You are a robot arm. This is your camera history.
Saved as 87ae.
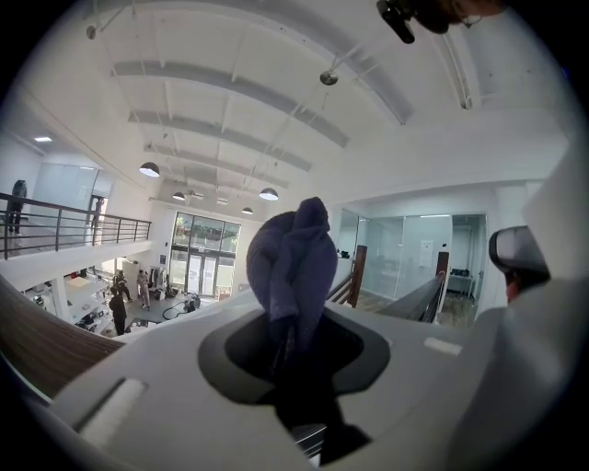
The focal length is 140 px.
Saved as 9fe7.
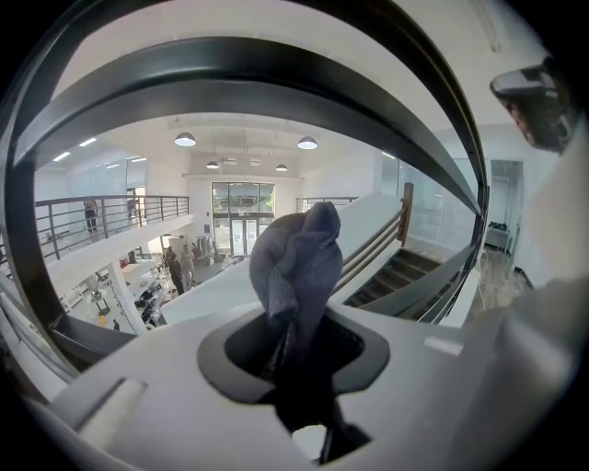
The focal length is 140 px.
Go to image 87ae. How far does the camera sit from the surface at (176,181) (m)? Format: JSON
{"result_m": 3.91}
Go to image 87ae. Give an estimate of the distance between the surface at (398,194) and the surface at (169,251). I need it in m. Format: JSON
{"result_m": 6.56}
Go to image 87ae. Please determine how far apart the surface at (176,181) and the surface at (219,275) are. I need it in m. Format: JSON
{"result_m": 3.96}
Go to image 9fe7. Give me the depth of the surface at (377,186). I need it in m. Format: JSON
{"result_m": 2.37}
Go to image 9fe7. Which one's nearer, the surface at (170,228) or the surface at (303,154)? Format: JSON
{"result": "surface at (170,228)"}
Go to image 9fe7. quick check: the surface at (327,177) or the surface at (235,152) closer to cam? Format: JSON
{"result": "surface at (327,177)"}
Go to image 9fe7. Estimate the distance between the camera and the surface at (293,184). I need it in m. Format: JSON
{"result_m": 5.71}
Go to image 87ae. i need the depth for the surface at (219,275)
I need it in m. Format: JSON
{"result_m": 5.26}
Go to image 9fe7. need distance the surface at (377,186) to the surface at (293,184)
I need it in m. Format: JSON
{"result_m": 3.93}
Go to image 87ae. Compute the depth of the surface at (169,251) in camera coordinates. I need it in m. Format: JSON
{"result_m": 4.14}
